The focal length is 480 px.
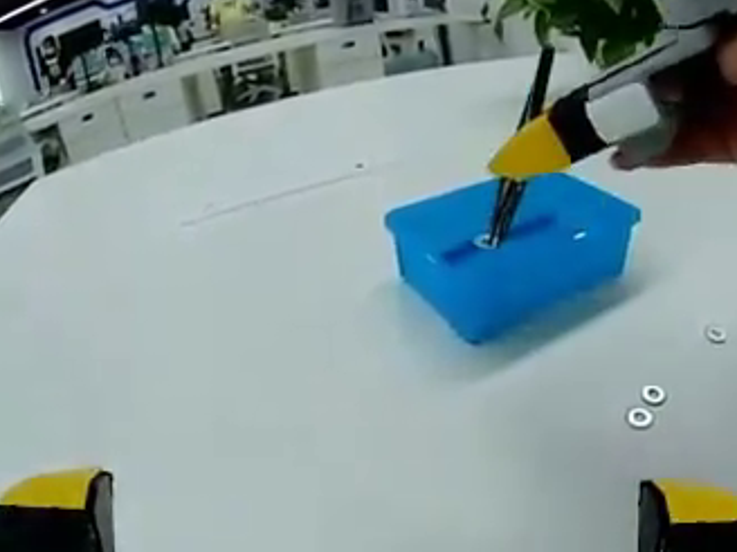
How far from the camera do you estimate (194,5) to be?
4334mm

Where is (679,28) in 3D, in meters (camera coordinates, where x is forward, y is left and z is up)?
(0.147, -0.131, 0.103)

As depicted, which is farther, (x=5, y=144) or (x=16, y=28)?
(x=16, y=28)

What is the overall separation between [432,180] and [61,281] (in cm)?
45.0

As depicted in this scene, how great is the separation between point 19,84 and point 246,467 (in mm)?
6336

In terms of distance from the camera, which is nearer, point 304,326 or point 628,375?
point 628,375

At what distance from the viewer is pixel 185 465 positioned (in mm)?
253

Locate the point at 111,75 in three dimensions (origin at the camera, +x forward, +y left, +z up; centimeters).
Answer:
(419.0, 277.4, 210.5)

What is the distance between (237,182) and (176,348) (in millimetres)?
330

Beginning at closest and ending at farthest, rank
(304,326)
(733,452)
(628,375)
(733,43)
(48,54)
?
(733,43), (733,452), (628,375), (304,326), (48,54)

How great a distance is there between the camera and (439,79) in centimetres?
99.4

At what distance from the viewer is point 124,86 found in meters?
2.147

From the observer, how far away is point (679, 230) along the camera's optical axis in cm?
37.3

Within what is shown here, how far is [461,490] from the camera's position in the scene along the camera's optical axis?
0.220 m

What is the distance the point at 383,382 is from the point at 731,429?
218mm

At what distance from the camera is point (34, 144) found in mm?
2084

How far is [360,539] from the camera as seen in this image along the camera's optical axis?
205 mm
